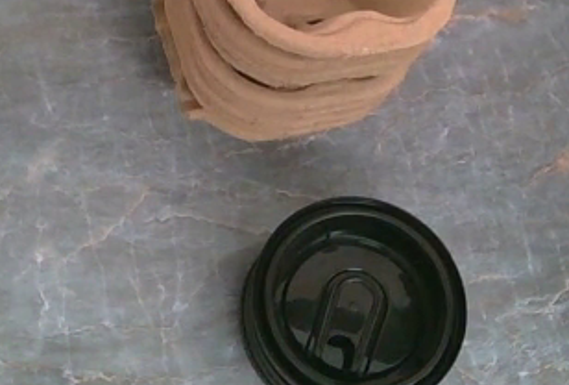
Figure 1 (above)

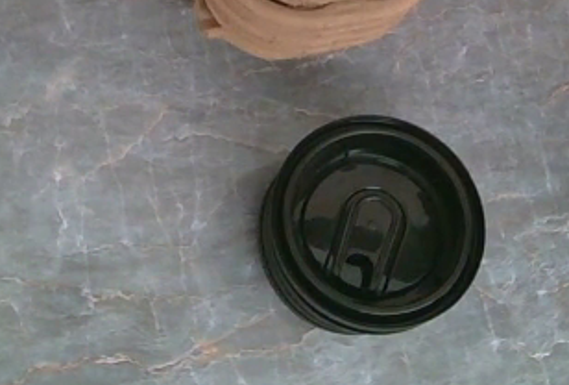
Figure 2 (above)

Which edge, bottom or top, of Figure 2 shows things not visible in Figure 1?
Bottom
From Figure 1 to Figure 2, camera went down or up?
Down
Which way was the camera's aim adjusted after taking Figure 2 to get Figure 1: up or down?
Up
